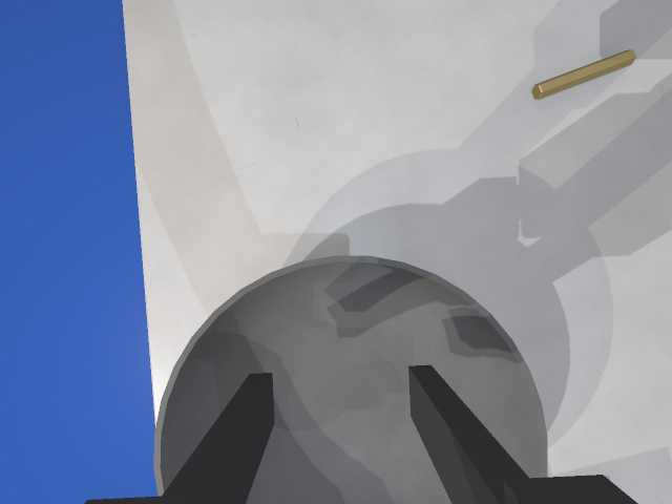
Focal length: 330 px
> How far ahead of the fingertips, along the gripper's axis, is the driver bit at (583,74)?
4.9 cm.
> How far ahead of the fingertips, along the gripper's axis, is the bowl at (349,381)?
5.1 cm.
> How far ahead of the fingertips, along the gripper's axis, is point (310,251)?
5.6 cm.
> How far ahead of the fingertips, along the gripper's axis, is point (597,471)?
5.5 cm.
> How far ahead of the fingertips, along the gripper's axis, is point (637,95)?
5.8 cm.
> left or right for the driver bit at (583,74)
Right.
